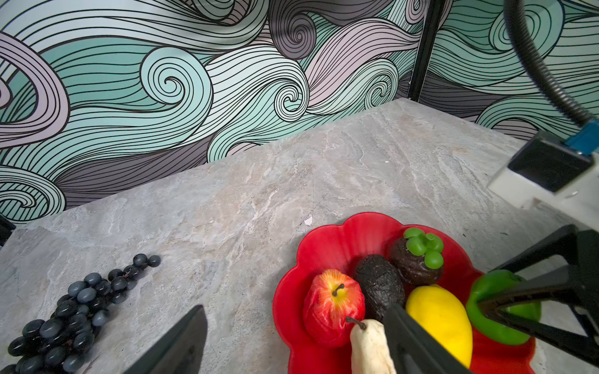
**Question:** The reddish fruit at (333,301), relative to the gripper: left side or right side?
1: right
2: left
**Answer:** 1

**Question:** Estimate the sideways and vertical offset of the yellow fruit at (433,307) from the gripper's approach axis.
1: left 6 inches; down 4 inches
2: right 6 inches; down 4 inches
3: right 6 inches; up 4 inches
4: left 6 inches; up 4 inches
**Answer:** 2

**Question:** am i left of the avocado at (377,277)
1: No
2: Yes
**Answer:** 2

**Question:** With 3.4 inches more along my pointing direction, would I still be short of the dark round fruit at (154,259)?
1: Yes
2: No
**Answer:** 1

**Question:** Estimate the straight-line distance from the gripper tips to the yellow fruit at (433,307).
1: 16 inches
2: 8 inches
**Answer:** 2

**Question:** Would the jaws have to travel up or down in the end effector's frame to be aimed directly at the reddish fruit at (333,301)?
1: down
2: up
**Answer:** 1

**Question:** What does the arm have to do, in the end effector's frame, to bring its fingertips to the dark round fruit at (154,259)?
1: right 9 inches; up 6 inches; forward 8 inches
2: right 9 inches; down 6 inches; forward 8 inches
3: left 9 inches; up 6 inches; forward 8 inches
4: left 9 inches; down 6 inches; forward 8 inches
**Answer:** 4

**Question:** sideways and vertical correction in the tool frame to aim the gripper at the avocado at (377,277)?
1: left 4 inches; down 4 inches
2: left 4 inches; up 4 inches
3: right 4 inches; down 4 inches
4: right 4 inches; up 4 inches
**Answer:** 3

